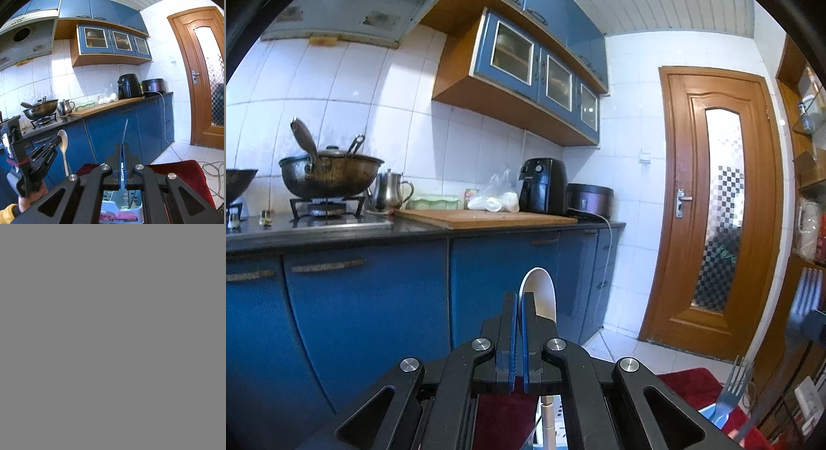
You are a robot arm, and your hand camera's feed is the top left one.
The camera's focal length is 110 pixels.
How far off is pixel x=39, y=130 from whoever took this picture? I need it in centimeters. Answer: about 52.0 cm
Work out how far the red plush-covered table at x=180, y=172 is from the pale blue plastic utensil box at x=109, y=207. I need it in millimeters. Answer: about 304 mm
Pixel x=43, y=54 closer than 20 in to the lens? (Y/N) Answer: N
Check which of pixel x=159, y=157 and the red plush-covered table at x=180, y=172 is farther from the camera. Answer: pixel x=159, y=157
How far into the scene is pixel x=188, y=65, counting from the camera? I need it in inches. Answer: about 39.0 in
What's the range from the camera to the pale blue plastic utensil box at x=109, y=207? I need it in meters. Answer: about 0.143 m
